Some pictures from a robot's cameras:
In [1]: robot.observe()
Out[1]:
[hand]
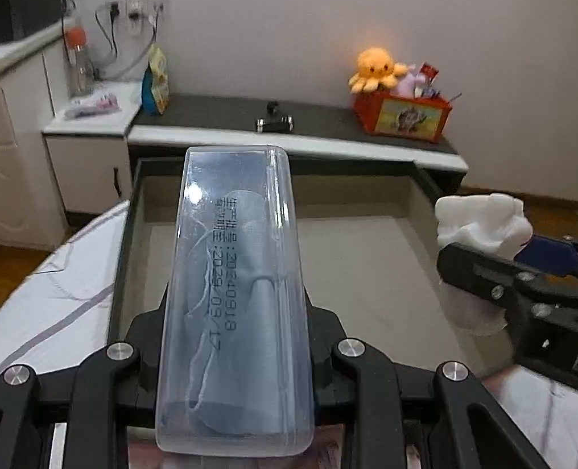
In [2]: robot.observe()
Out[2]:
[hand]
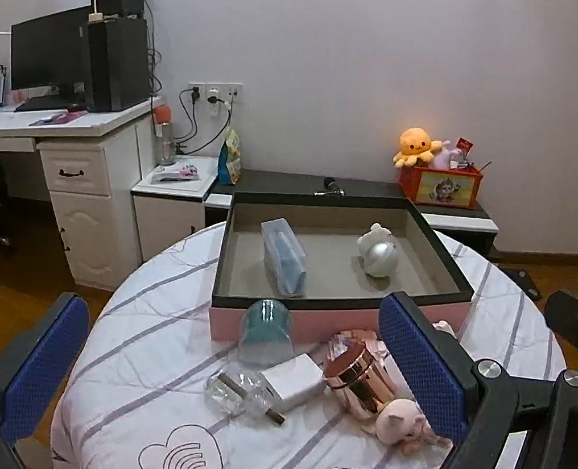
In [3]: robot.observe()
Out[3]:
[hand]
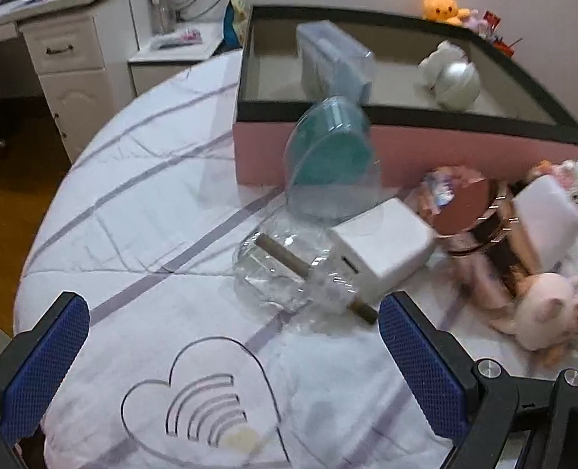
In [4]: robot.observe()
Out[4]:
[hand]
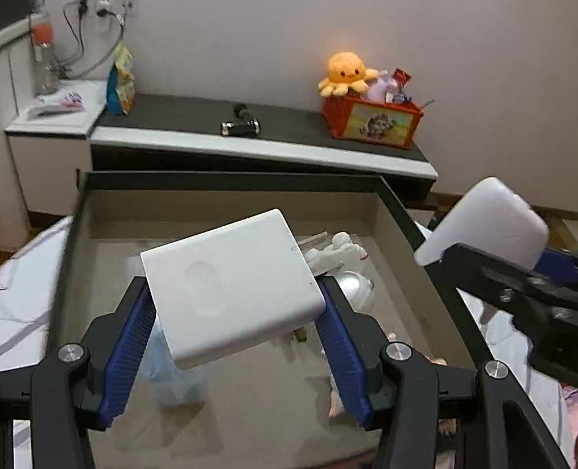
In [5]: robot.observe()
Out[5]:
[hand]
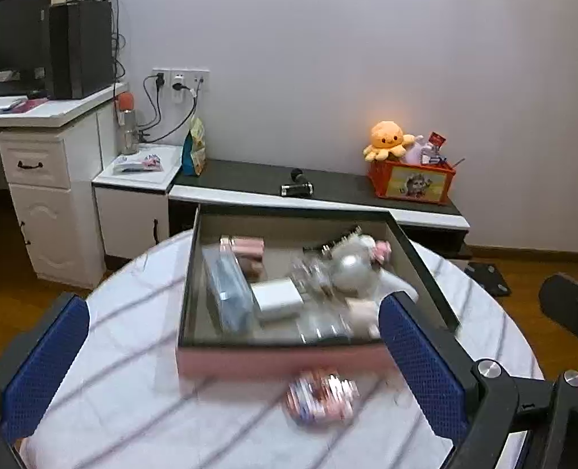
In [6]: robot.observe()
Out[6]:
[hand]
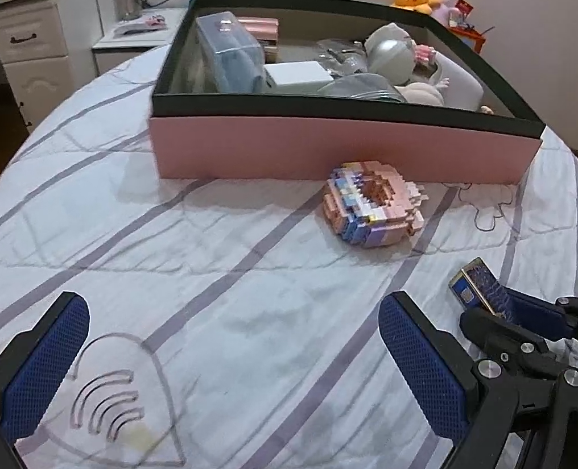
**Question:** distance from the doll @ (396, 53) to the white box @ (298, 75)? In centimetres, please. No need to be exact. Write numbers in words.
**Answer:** Ten centimetres.

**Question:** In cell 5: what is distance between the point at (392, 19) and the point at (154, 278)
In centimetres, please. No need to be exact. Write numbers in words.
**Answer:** One hundred thirty-four centimetres.

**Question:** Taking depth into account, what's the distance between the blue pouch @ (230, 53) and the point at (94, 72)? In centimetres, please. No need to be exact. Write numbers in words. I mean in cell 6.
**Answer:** One hundred eight centimetres.

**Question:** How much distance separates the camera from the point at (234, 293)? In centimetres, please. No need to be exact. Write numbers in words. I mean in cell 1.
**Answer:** Nine centimetres.

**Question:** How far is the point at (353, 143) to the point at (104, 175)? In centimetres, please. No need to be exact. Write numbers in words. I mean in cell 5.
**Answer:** One hundred three centimetres.

